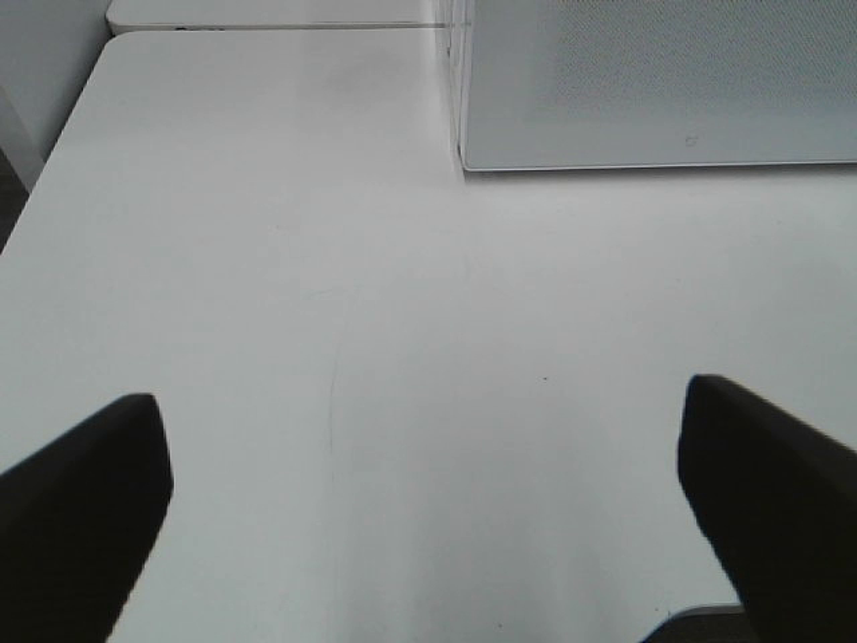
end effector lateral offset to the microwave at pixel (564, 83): right 10 cm
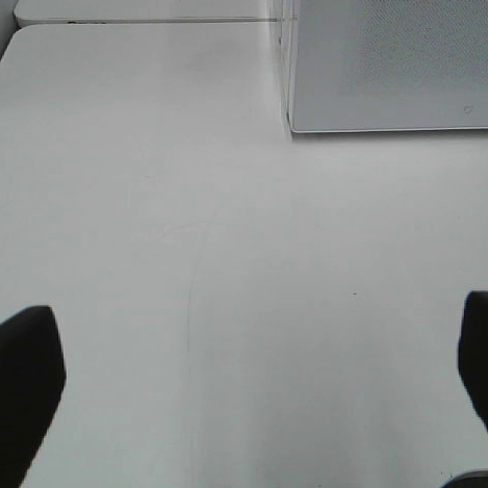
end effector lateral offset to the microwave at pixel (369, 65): right 10 cm
